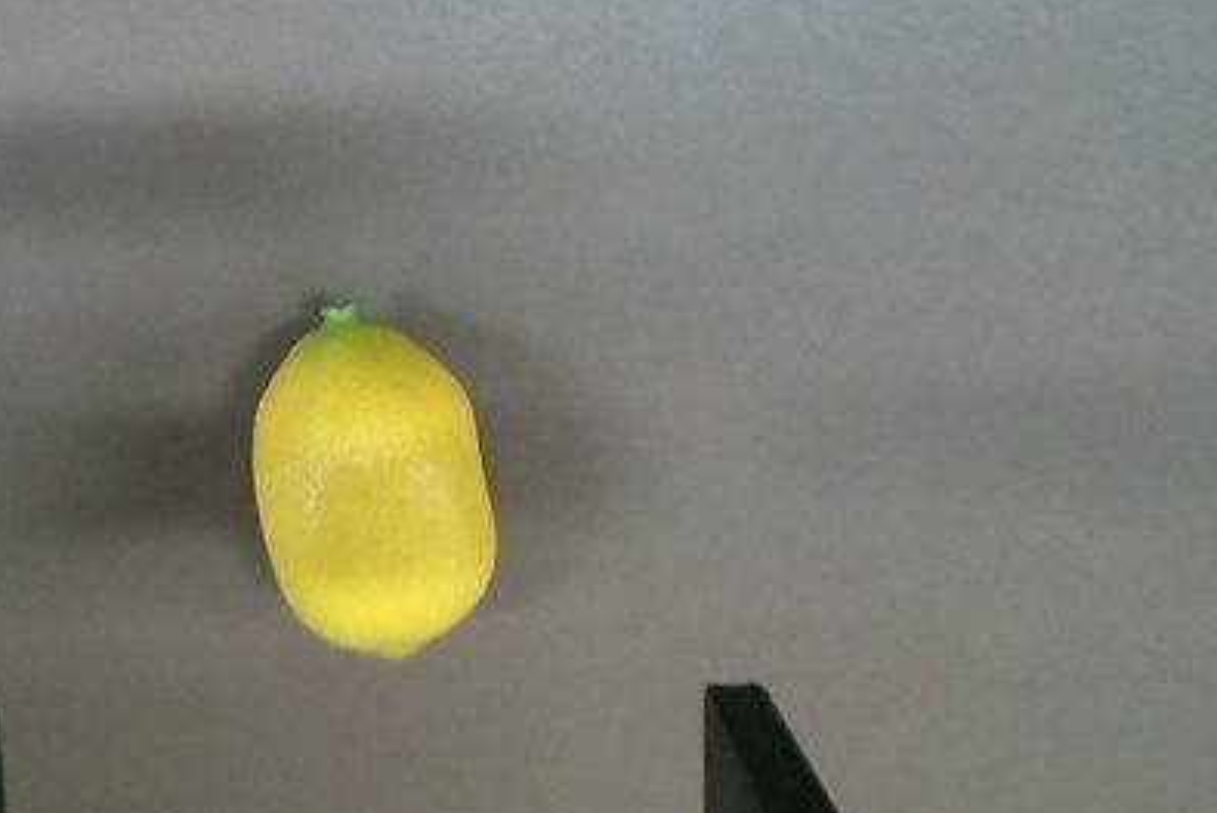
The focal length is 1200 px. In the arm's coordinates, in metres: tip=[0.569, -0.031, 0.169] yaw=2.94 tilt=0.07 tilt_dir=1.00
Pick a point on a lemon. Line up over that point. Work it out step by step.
Lemon: pixel (369, 486)
Spot straight below the gripper: (397, 416)
Gap right in the image ≈ -0.007 m
Gap up in the image ≈ -0.015 m
Image right, in the arm's axes = (cos(yaw), sin(yaw)) = (cos(2.94), sin(2.94)) = (-0.980, 0.200)
Image up, in the arm's axes = (-sin(yaw), cos(yaw)) = (-0.200, -0.980)
Move = gap right × image right + gap up × image up = -0.007 × (-0.980, 0.200) + (-0.015) × (-0.200, -0.980) = (0.010, 0.013) m
Target = tip + move = (0.569, -0.031) + (0.010, 0.013) = (0.579, -0.018) m
Length of the move = √(0.010² + 0.013²) = 0.016 m
Lined up already (within 0.02 m)? 0.016 < 0.02, so yes
